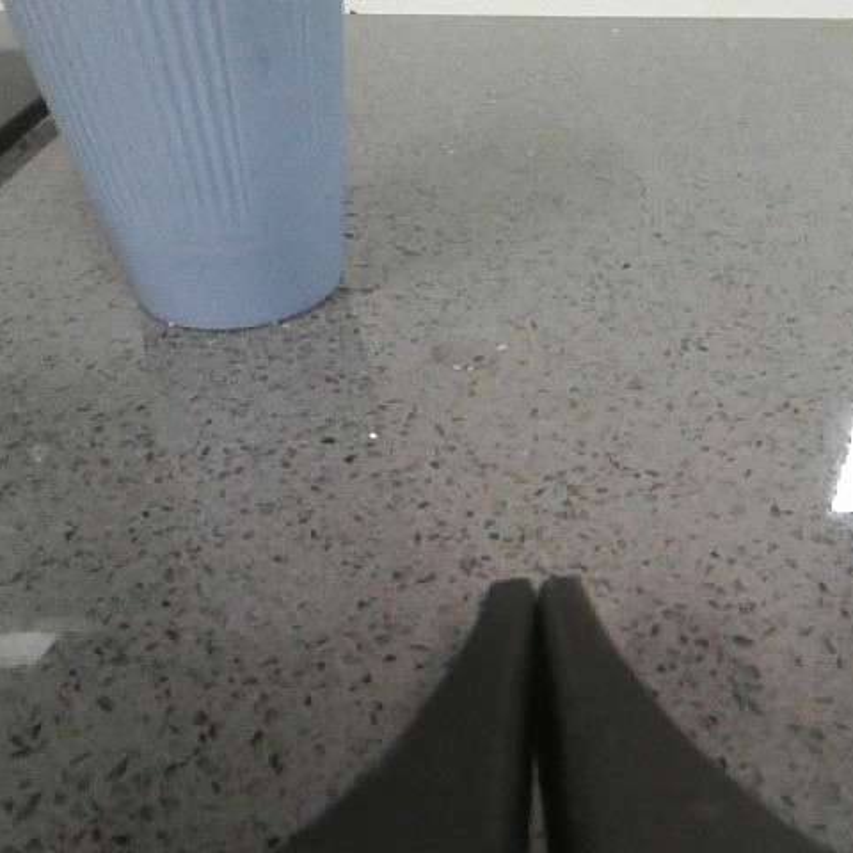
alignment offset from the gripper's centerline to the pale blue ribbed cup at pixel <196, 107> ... 7.4 cm left, 6.5 cm up.
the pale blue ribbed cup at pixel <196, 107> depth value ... 18.8 cm.
